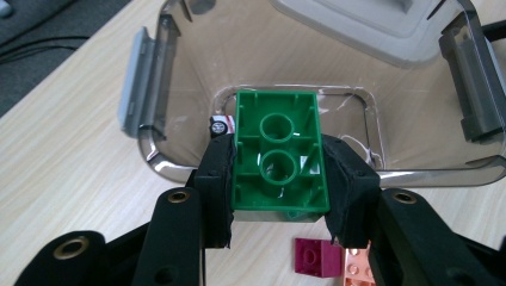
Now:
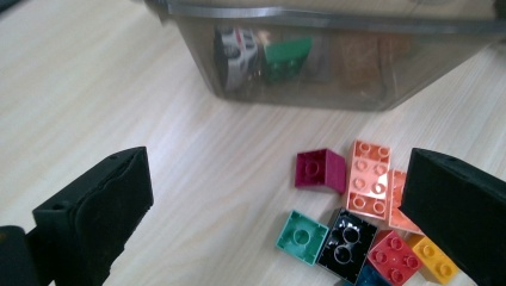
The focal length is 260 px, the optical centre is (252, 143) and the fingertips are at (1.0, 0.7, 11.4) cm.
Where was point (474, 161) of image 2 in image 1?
[460, 229]
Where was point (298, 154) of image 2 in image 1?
[296, 239]
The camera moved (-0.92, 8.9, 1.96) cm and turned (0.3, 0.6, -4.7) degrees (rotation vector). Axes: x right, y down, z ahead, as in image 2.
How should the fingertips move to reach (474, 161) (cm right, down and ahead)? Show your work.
Same point in image 1: (460, 229)
Lens distortion: small
Corrected for the turn = (460, 229) rotated by (-0.3, -0.6, 4.7) degrees = (448, 246)
Disparity in y = 246 - 161 = 85 px
Pixels from centre = 246 - 143 = 103 px
Depth = (focal length · move down - pixels from centre · move ahead) / disparity = (260 · 8.9 - 103 · 1.96) / 85 = (2314 - 201.88) / 85 = 2112.12 / 85 = 24.8 cm
Right of the camera ≈ 21.4 cm
Down from the camera ≈ 1.8 cm
From the fingertips = (right, down, depth) - fingertips = (21.4, 1.8, 24.8) - (1.0, 0.7, 11.4) = (20.4, 1.1, 13.4) cm
Between the fingers? no
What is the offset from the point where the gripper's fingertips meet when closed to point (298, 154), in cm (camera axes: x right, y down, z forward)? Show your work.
Same point in image 1: (296, 239)
Lens distortion: small
Corrected for the turn = (296, 239) rotated by (-0.3, -0.6, 4.7) degrees = (285, 244)
Disparity in y = 244 - 154 = 90 px
Pixels from centre = 244 - 143 = 101 px
Depth = (focal length · move down - pixels from centre · move ahead) / disparity = (260 · 8.9 - 101 · 1.96) / 90 = (2314 - 197.96) / 90 = 2116.04 / 90 = 23.5 cm
Right of the camera = (x - centre x) · depth / focal length = (298 - 252) · 23.5 / 260 = 4.2 cm
Down from the camera = (y - centre y) · depth / focal length = (154 - 143) · 23.5 / 260 = 1.0 cm
From the fingertips = (right, down, depth) - fingertips = (4.2, 1.0, 23.5) - (1.0, 0.7, 11.4) = (3.2, 0.3, 12.1) cm
Between the fingers? no
